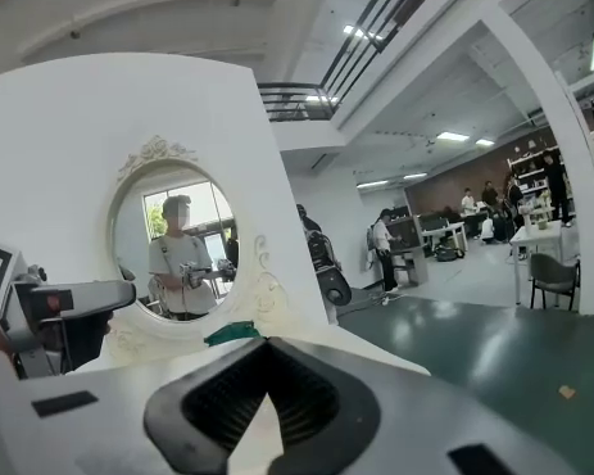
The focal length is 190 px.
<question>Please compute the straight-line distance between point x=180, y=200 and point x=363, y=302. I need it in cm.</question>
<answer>About 291.4cm.</answer>
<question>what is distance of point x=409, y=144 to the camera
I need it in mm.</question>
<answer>About 3380mm.</answer>
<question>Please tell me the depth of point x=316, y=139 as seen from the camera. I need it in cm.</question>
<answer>About 248.3cm.</answer>
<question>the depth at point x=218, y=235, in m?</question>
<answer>About 0.621m.</answer>
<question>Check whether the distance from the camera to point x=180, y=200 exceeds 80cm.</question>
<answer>Nope.</answer>
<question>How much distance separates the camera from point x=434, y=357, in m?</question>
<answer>About 1.200m.</answer>
